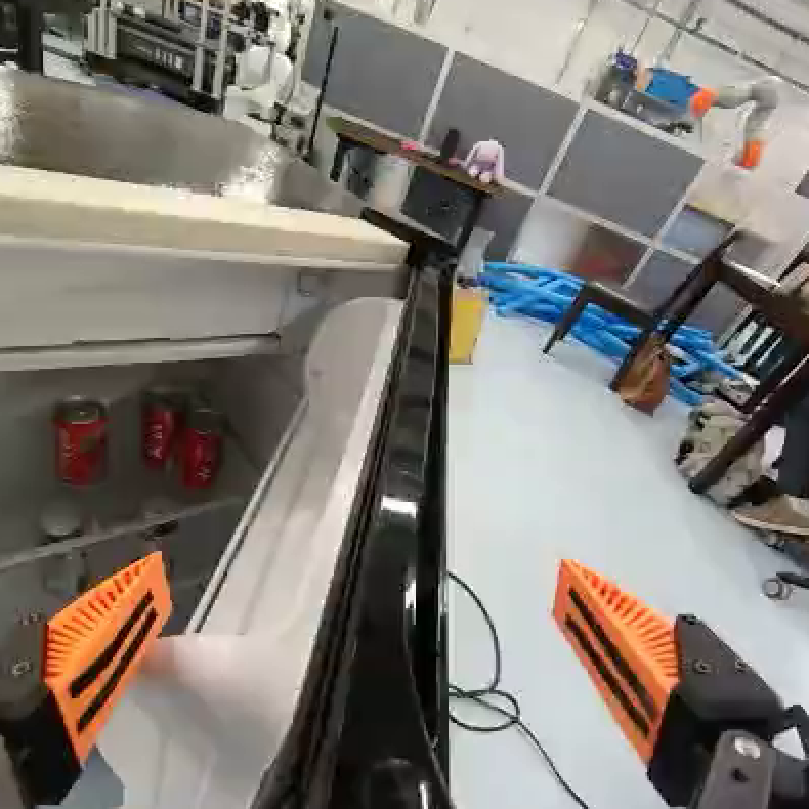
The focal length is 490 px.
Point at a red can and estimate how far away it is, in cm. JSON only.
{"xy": [80, 418], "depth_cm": 57.2}
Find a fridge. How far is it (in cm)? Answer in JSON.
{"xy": [158, 220], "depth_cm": 30.4}
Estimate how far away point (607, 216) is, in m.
3.354
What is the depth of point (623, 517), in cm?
182.7
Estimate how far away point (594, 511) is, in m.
1.792
